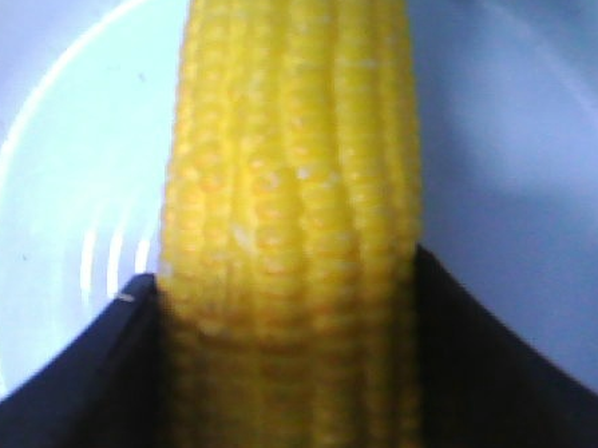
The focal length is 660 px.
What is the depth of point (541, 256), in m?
0.141
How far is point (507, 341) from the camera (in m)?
0.086
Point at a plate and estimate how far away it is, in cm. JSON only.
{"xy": [565, 111], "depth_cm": 13.8}
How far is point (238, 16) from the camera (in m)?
0.109
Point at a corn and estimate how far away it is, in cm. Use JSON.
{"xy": [290, 214], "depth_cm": 9.9}
